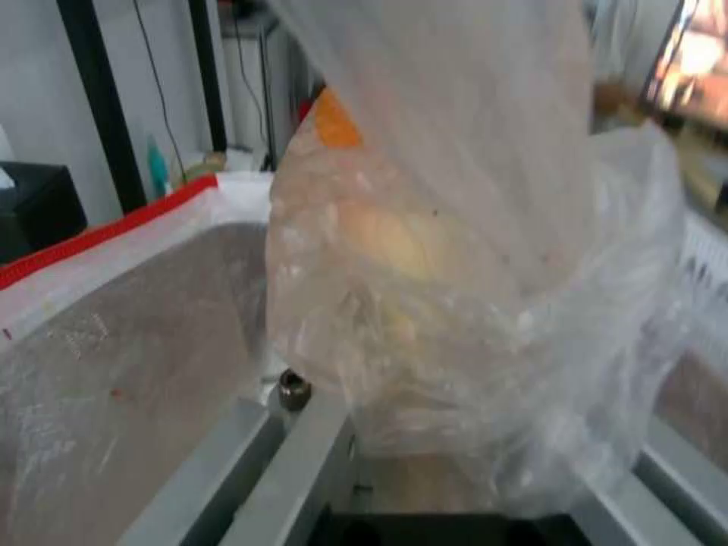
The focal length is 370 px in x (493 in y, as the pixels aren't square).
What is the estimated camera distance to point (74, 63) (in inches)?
30.30

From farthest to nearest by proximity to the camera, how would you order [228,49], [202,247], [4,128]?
[228,49]
[4,128]
[202,247]

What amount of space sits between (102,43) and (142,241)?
0.70 metres

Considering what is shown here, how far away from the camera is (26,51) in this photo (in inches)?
26.43

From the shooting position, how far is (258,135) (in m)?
1.79

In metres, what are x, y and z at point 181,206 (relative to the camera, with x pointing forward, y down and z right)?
(0.233, -0.034, -0.118)

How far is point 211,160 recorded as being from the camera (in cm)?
116.2

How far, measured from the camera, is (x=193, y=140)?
1.21 meters

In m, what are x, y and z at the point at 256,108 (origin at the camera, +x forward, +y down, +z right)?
(1.739, -0.598, -0.526)

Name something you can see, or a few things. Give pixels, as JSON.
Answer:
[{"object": "clear bag", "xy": [425, 288]}]

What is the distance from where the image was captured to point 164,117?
102.8 cm

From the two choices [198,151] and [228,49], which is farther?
[228,49]

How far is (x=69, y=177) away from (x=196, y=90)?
63.4 cm

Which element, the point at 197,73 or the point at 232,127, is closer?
the point at 197,73

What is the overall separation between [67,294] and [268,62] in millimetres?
1715

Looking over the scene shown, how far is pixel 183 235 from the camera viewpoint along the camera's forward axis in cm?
23.5

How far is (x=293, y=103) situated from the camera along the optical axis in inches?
87.39

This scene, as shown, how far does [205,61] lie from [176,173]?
34.6 cm
